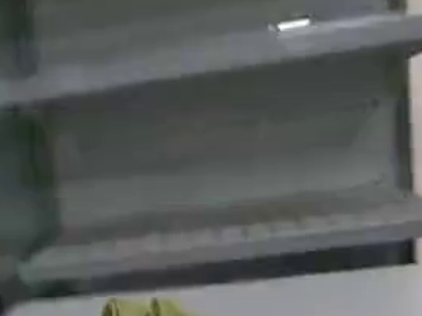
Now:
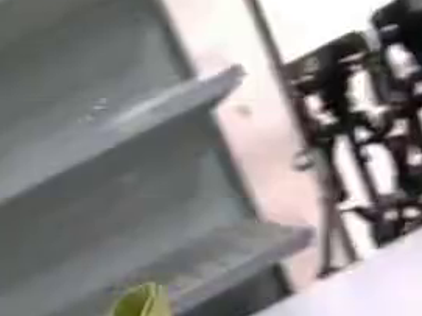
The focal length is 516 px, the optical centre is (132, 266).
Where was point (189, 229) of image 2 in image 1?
[331, 177]
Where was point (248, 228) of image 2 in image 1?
[396, 196]
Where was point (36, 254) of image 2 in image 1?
[172, 149]
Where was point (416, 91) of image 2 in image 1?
out of view
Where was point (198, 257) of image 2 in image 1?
[334, 206]
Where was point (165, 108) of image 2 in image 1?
[373, 33]
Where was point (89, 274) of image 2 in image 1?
[215, 187]
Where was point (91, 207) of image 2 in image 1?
[242, 121]
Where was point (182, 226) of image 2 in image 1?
[326, 172]
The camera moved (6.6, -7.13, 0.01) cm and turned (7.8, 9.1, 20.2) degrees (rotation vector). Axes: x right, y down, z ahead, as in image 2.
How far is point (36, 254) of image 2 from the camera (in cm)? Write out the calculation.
Same point in image 1: (172, 149)
Lens distortion: small
Without the rotation = (172, 149) rotated by (-7.8, -9.1, -20.2) degrees = (61, 227)
Shift in y = 227 - 254 = -27 px
Pixels from centre = 227 - 266 = -39 px
Depth = (focal length * move down - pixels from centre * move ahead) / shift = (516 * (-7.13) - (-39) * 0.01) / (-27) = (-3679.08 - (-0.39)) / (-27) = -3678.69 / (-27) = 136.2 cm
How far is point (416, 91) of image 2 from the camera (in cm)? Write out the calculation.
Same point in image 1: out of view, so can't triangulate
Depth by eye: about 119.3 cm
